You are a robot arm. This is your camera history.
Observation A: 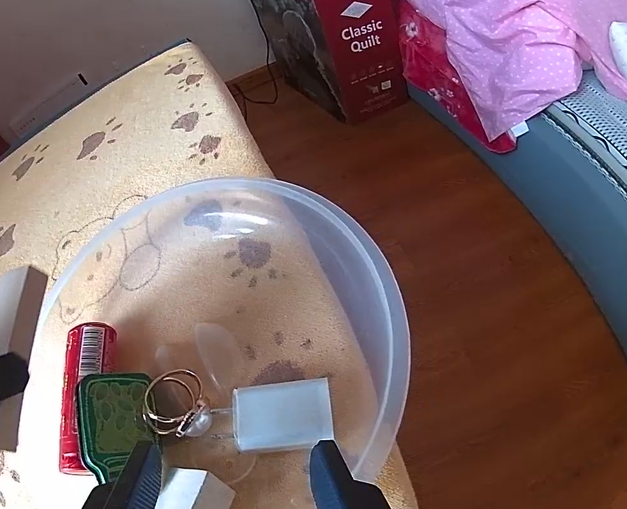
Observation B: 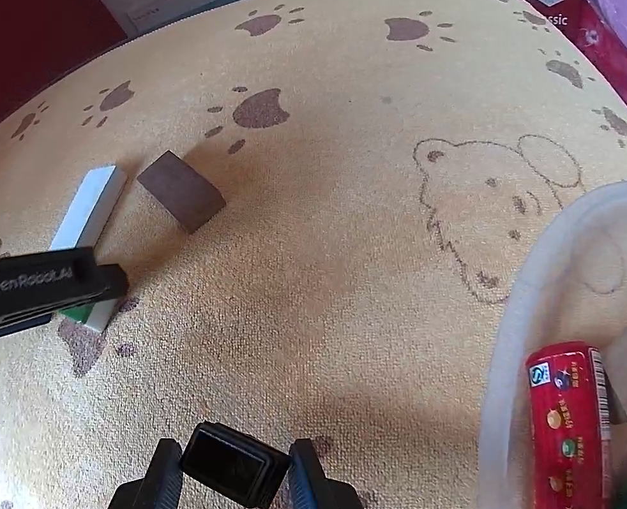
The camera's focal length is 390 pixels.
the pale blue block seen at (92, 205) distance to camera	22.4 cm
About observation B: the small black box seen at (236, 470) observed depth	9.7 cm
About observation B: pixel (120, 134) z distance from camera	28.3 cm
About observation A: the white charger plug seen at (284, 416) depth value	15.9 cm
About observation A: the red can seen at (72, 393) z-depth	17.7 cm
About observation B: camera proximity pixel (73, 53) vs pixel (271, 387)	pixel (271, 387)
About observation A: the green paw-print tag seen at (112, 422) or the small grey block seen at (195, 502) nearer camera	the small grey block
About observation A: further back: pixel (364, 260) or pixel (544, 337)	pixel (544, 337)
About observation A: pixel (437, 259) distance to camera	101.8 cm
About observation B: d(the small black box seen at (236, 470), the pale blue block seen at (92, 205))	19.9 cm
